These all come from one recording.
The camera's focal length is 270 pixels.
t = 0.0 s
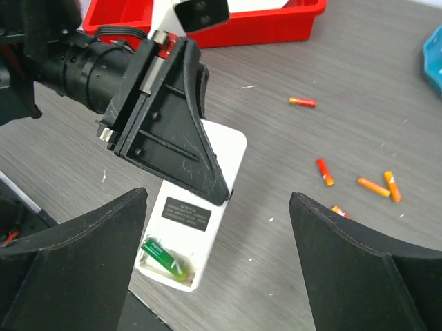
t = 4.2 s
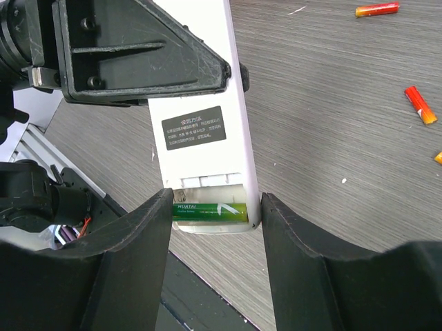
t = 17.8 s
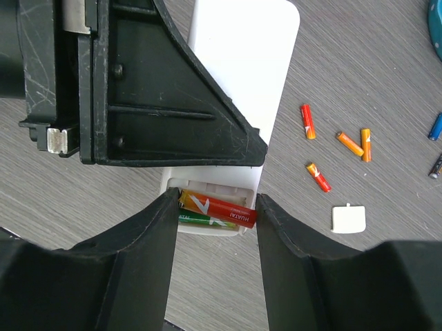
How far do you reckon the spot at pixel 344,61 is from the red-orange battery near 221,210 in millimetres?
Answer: 305 mm
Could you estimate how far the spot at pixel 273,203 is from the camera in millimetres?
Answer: 122 mm
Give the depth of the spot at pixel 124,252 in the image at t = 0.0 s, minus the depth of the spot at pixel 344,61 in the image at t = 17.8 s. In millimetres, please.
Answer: -230 mm
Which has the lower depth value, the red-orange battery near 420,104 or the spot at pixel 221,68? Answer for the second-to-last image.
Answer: the spot at pixel 221,68
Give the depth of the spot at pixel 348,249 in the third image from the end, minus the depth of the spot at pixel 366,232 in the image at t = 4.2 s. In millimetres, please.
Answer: -189 mm
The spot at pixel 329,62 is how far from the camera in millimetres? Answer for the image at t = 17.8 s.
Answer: 343 mm
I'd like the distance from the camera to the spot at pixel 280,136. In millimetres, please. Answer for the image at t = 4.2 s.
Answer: 335 mm
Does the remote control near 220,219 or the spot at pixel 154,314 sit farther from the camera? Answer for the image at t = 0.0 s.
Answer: the spot at pixel 154,314
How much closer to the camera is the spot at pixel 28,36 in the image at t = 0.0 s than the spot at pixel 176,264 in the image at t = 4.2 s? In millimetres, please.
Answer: 179 mm
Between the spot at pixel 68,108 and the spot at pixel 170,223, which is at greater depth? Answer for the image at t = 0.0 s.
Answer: the spot at pixel 68,108
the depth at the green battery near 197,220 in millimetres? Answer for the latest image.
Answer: 151 mm
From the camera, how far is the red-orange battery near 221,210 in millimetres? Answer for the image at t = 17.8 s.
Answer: 144 mm
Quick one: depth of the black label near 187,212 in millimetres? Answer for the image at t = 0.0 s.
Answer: 208 mm
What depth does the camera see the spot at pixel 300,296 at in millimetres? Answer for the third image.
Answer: 66 mm
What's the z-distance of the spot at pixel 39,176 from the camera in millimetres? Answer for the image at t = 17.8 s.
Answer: 272 mm
